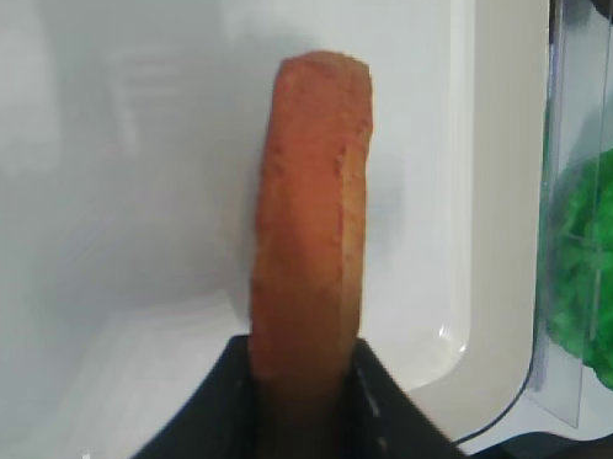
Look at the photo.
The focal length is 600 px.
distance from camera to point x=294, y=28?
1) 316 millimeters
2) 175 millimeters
2

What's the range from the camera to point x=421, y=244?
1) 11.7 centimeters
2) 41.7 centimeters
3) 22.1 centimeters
3

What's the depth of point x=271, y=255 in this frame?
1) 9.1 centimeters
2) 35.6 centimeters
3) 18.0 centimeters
1

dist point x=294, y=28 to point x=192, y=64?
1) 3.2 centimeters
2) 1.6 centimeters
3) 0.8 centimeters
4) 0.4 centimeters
1

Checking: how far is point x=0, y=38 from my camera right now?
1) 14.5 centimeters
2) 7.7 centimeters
1

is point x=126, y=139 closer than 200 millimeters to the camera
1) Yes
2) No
1

